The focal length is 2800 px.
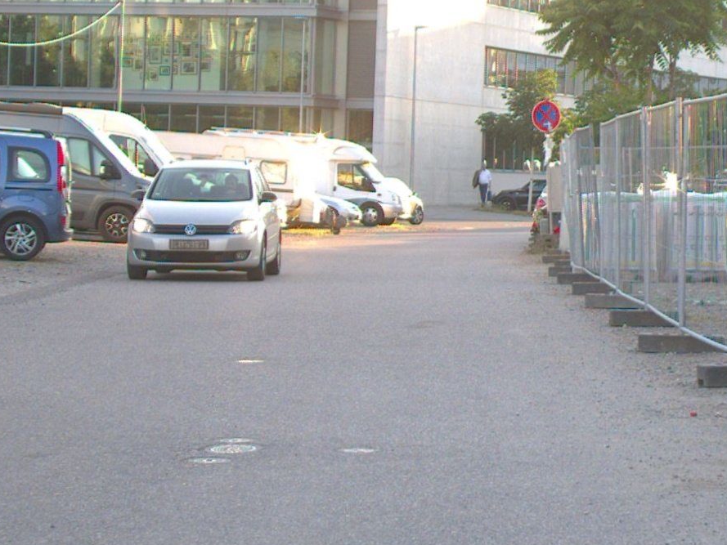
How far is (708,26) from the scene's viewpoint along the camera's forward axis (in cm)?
5322

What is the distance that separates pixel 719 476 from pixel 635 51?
1643 inches

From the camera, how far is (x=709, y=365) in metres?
20.8

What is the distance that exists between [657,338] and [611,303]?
498 cm

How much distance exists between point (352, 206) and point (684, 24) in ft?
68.7

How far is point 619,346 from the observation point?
2288 centimetres

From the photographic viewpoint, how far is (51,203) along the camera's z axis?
39776 millimetres

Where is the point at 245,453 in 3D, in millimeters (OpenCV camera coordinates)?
(-608, 929, 14595)

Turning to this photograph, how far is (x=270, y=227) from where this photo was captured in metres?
36.2

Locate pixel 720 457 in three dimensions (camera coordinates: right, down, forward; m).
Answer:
(1.85, 0.95, 14.48)

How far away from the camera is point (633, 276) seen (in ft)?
102

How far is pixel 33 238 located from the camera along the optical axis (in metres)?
39.7

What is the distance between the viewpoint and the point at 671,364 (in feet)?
68.4

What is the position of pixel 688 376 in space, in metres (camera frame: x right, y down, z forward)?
(2.29, 0.73, 19.78)

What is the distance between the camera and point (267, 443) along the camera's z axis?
49.2 feet

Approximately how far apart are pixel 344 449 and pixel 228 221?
21442 millimetres
